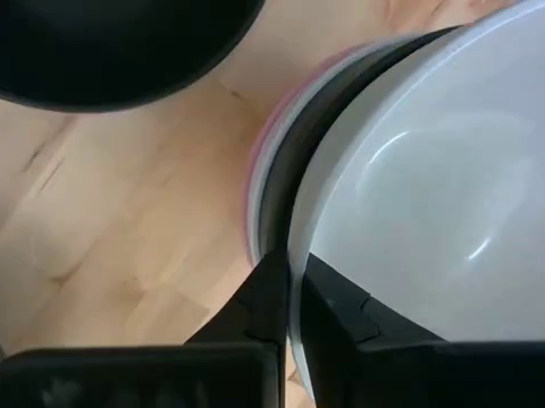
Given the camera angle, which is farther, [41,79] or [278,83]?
[278,83]

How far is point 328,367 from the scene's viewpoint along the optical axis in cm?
7.4

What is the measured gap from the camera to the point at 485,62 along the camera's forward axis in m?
0.108

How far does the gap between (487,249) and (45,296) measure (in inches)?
9.16

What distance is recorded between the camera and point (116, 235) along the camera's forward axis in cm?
21.7

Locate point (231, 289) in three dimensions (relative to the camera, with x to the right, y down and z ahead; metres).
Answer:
(-0.028, 0.058, 0.249)

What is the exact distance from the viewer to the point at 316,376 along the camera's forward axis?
0.084 metres

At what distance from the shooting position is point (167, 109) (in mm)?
206

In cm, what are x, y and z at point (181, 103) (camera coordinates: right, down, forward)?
(-5.2, -5.7, 20.7)

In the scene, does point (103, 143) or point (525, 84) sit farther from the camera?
point (103, 143)

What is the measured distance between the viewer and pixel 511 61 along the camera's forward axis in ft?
0.360

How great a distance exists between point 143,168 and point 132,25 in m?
0.075

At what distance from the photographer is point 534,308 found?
0.464ft

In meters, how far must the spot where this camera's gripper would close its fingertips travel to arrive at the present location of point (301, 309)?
0.019

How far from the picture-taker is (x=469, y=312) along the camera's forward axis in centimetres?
14.3

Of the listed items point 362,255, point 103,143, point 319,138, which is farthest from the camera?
point 103,143

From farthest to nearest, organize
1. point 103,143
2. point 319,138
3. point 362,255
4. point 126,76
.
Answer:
1. point 103,143
2. point 126,76
3. point 362,255
4. point 319,138

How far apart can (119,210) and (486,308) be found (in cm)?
19.0

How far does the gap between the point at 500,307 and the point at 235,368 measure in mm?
144

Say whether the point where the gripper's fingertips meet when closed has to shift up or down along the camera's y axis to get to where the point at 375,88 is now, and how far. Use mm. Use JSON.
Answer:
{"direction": "up", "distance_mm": 49}

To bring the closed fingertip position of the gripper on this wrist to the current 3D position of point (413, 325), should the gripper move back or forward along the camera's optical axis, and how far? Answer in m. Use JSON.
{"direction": "back", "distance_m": 0.044}

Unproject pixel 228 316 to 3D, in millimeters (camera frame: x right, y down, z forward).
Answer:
(-8, 20, 66)

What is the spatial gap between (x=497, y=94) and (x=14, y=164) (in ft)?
0.730

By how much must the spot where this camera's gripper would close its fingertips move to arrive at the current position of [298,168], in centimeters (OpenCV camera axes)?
(0.0, -2.9, 0.4)

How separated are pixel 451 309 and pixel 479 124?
0.070m

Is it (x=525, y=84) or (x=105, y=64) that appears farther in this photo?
(x=105, y=64)

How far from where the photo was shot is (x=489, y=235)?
14.1cm
